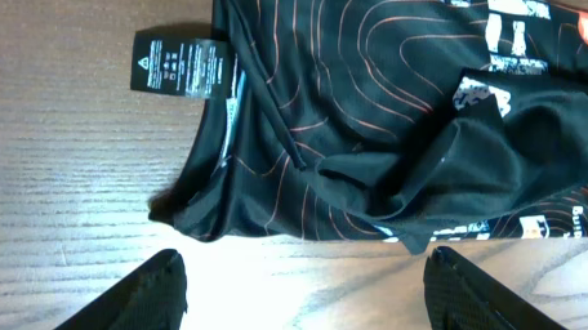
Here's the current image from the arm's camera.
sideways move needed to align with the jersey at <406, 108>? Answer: 6.0 centimetres right
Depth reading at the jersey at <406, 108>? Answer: 24.8 centimetres
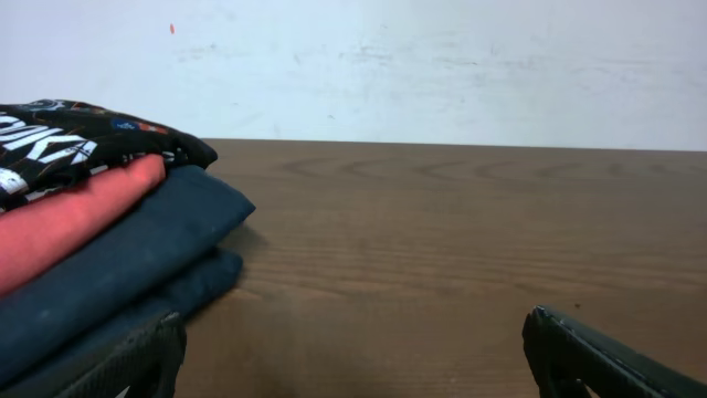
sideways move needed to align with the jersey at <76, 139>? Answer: 18.0 centimetres left
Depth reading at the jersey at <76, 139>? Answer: 22.9 centimetres
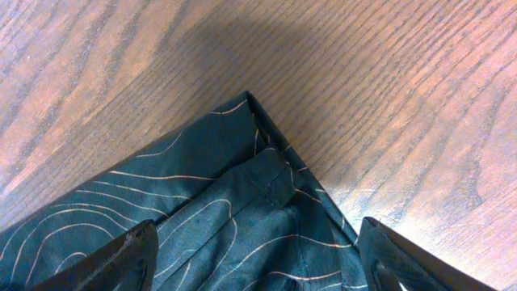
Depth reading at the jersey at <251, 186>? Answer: 13.9 centimetres
